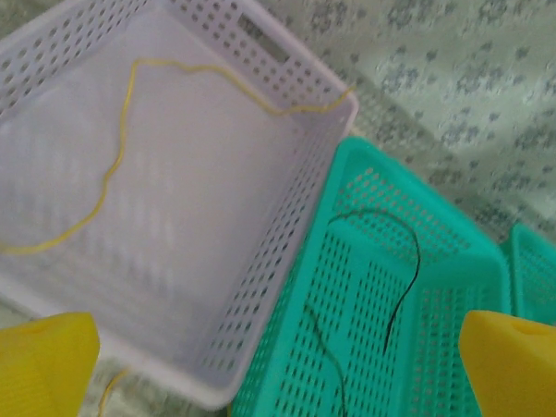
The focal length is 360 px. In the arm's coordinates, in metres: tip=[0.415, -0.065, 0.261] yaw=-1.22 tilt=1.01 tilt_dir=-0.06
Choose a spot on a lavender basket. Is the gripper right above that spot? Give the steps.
Lavender basket: pixel (285, 232)
Spot straight below the gripper: (134, 351)
Gap right in the picture: about 0.120 m
Gap up in the picture: about 0.104 m
Picture right, in the arm's axes = (cos(yaw), sin(yaw)) = (cos(-1.22), sin(-1.22)) = (0.344, -0.939)
Picture up, in the arm's axes = (-sin(yaw), cos(yaw)) = (0.939, 0.344)
Move = gap right * picture right + gap up * picture up = 0.120 * (0.344, -0.939) + 0.104 * (0.939, 0.344) = (0.139, -0.077) m
Goal = tip + move = (0.415, -0.065) + (0.139, -0.077) = (0.554, -0.142) m
Length of the move = sqrt(0.139^2 + (-0.077)^2) = 0.159 m
Lined up (within 0.02 m)? 0.159 >= 0.02, so no
